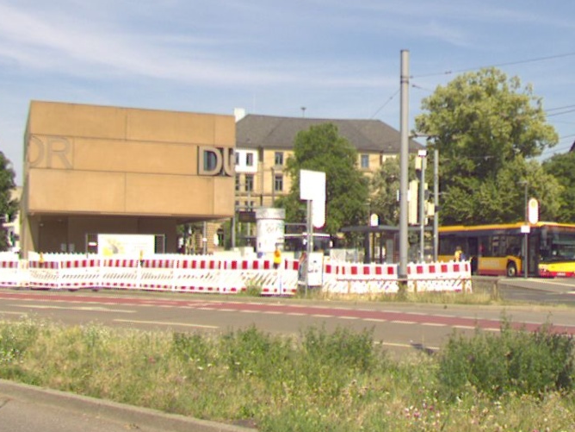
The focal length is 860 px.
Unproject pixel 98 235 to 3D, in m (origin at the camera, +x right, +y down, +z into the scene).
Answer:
(-9.07, 0.96, 42.52)

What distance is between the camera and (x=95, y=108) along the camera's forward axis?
129 ft

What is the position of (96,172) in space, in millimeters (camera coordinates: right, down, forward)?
(-8403, -1885, 39149)

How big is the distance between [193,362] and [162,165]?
3082 centimetres

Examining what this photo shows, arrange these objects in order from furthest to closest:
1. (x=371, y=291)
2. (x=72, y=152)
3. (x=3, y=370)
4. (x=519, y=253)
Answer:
(x=519, y=253), (x=72, y=152), (x=371, y=291), (x=3, y=370)

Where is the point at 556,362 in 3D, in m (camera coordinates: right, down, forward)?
(2.31, 1.22, 7.17)

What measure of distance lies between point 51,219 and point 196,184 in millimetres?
7315

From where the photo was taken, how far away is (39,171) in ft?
126

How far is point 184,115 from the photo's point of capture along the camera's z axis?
4046 centimetres

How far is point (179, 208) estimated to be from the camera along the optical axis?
40165 mm

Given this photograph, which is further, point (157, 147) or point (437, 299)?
point (157, 147)

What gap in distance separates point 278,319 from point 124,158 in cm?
2303

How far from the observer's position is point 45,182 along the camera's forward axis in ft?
126

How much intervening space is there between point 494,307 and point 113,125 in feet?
76.0

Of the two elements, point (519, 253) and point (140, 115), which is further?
point (519, 253)

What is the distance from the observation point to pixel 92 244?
139 ft

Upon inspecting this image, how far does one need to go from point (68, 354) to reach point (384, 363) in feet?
13.5

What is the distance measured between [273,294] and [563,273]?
23287 millimetres

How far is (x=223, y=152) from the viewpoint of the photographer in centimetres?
4104

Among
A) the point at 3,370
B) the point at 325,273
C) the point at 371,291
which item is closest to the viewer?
the point at 3,370

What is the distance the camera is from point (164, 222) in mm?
43958

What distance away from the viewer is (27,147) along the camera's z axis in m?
39.4

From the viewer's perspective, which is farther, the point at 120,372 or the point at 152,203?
the point at 152,203
